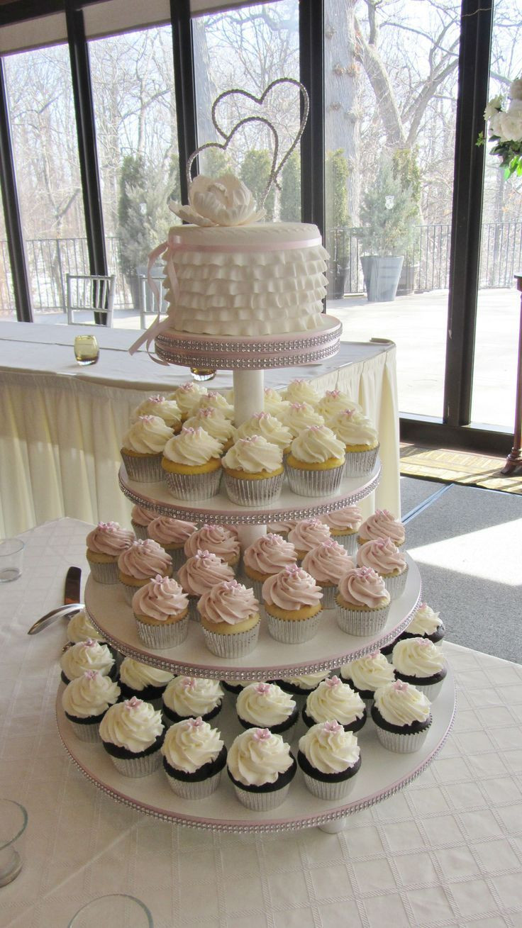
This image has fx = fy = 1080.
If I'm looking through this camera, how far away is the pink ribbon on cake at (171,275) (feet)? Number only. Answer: 4.1
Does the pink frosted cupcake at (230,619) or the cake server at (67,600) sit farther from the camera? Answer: cake server
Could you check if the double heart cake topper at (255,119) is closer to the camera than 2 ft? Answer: Nope.
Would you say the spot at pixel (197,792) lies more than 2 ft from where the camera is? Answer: Yep.
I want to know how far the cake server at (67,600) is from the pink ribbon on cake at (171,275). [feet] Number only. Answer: 1.9
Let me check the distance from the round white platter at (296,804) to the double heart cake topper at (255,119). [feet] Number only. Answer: 2.5
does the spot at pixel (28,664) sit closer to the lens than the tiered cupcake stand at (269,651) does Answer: Nope.
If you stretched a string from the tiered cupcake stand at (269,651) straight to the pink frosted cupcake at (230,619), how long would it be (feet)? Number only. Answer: 0.2
